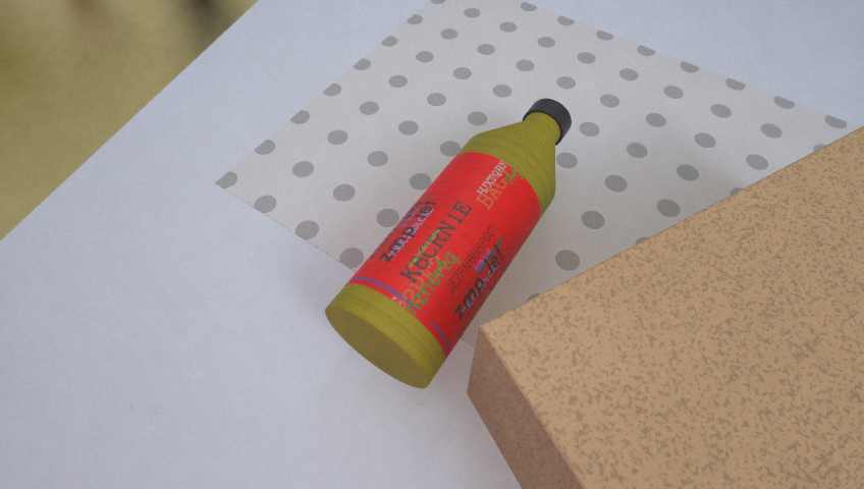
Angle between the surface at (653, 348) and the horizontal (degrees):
0 degrees
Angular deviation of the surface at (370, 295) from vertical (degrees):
76 degrees
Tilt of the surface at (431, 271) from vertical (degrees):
74 degrees
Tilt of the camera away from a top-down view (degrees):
33 degrees
